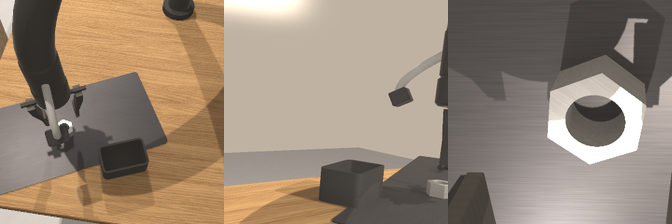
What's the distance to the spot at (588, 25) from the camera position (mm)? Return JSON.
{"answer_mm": 138}

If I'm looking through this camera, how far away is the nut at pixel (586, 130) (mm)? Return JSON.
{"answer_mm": 152}

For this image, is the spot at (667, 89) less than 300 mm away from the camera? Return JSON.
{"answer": true}

